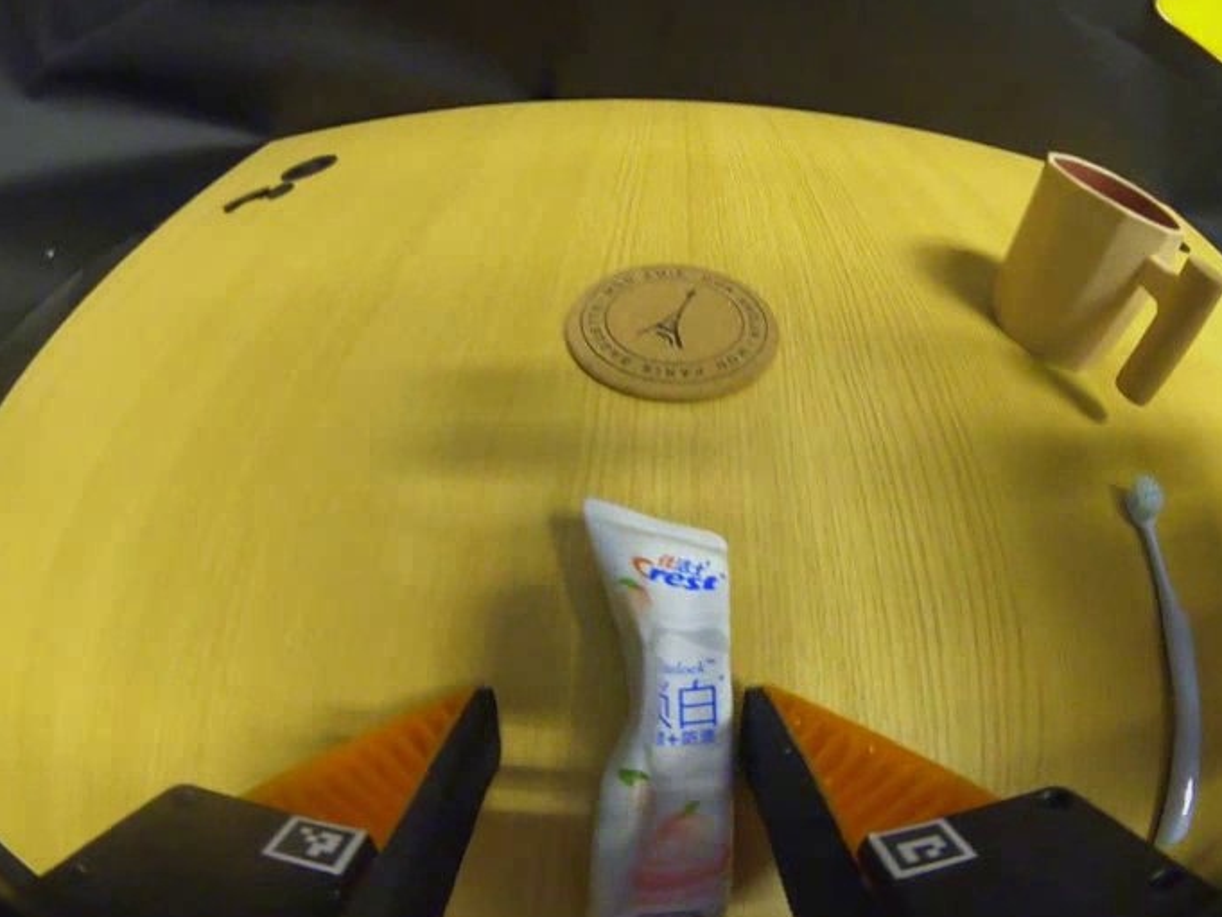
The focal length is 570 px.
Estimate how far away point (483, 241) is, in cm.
29.5
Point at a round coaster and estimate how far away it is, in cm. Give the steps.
Position in the image: (672, 331)
Endpoints: (566, 332), (776, 332)
Apparent span = 776 - 566 = 210 px
Actual span ≈ 9.2 cm
Depth = focal length * actual span / apparent span = 570 * 9.2 / 210 = 25.0 cm
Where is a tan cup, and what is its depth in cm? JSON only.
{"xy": [1095, 255], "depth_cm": 17.9}
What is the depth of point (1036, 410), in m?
0.218
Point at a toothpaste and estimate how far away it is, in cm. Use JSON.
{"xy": [664, 794], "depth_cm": 11.2}
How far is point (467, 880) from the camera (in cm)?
11.2
